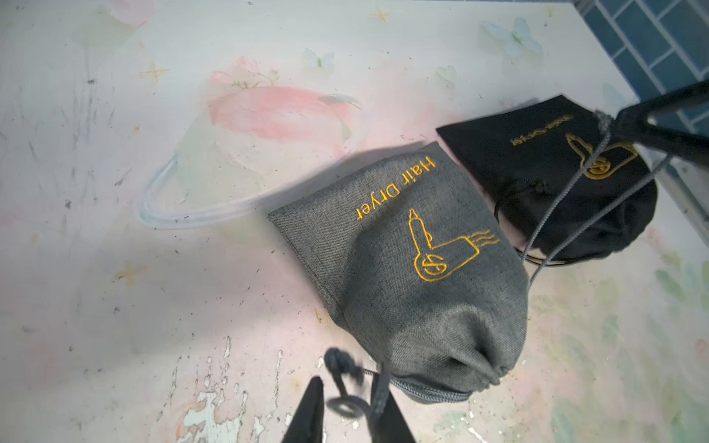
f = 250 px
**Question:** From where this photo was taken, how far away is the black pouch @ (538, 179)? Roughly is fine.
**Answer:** 10 inches

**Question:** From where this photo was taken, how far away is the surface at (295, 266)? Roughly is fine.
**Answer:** 10 inches

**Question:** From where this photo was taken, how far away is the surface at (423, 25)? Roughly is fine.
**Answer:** 16 inches

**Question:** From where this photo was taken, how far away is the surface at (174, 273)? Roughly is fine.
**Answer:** 9 inches

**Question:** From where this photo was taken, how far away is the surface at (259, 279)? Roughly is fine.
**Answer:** 9 inches

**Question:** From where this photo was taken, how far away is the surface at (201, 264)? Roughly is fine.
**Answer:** 9 inches

